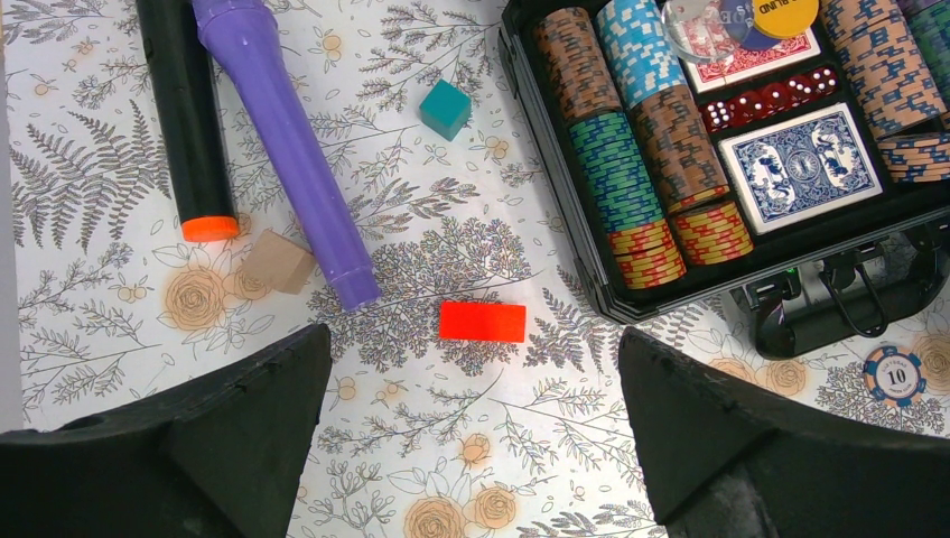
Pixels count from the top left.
sideways move needed to align with the teal block at (446, 105), in inches? Answer in a sentence.
=> It's 0.7 inches to the left.
Identify whether the tan block at (278, 263) is left or right of the gripper in the image. Answer in a sentence.
=> I'd say left.
Lateral offset direction of the blue-backed card deck at (800, 167) relative to the TCP: left or right? Answer in a sentence.
=> I'm going with right.
State the distance between the gripper fingertips and the purple cylinder at (239, 38). Measure in inches. Answer in a sentence.
=> I estimate 10.5 inches.
Report the depth value at the tan block at (278, 263). Measure in inches. Answer in a sentence.
=> It's 11.7 inches away.
